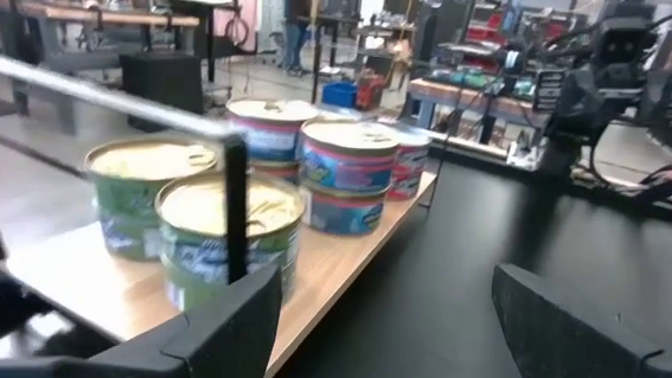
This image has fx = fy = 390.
1. The gold-lidded cans located at (198,211): how far in front of the fingers, along the direction the hand points? Tell me briefly.
11.5 cm ahead.
2. The gold-lidded cans located at (198,211), left or right of the fingertips, and how much? Tell me briefly.
Probably 10.3 cm left.
